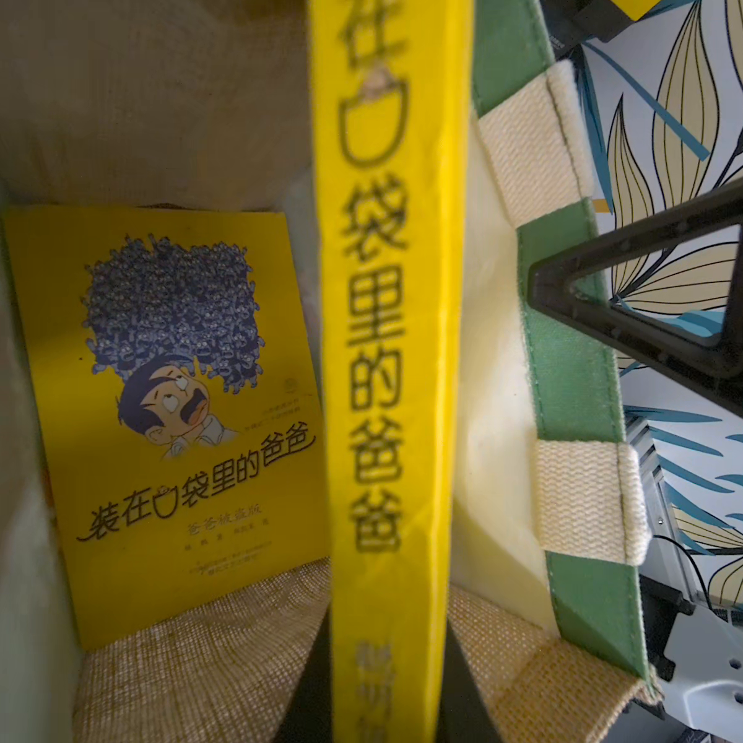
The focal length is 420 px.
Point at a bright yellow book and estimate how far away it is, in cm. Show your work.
Position in the image: (172, 373)
Endpoints: (143, 208), (212, 598)
Span in pixels = sqrt((212 - 143)^2 + (598 - 208)^2) = 396 px
Physical span ≈ 19.0 cm
Distance = focal length * physical span / span in pixels = 420 * 19.0 / 396 = 20.2 cm
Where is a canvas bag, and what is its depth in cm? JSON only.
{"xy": [156, 685], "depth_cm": 17.3}
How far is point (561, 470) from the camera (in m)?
0.154
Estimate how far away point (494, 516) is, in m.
0.173
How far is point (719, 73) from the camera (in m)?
0.409
